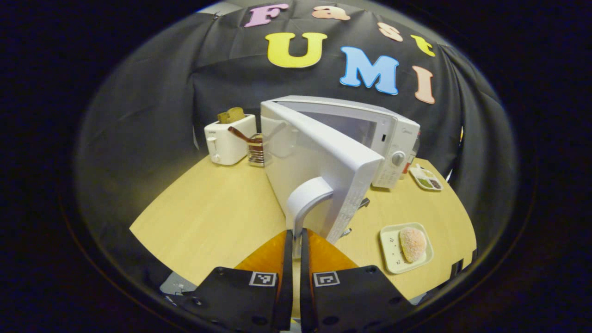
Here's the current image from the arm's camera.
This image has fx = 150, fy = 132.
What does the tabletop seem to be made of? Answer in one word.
Wood
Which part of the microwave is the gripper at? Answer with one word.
Handle
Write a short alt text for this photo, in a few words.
Gripper at an open microwave door
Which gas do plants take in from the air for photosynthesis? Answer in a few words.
Carbon dioxide
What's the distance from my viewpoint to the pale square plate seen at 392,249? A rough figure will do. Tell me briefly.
The depth is 239 millimetres.
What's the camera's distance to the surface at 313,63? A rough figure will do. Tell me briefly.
603 millimetres from the camera.
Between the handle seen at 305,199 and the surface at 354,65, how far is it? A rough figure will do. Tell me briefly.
I'd say 890 millimetres.
